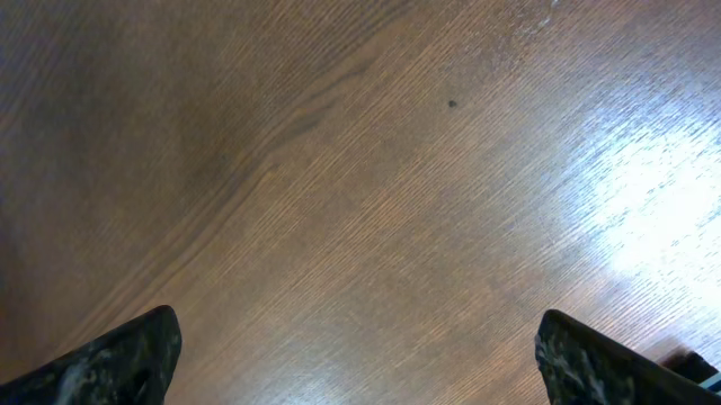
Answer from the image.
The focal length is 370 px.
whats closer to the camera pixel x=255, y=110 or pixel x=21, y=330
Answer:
pixel x=255, y=110
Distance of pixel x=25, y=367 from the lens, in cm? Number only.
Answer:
34.6
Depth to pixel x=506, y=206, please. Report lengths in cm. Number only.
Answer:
26.2
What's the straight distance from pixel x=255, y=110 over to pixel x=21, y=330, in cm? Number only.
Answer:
30.9
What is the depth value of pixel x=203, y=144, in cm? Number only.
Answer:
27.6
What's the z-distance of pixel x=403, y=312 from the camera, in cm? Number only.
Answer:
29.0
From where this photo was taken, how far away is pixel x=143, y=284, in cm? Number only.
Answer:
31.1
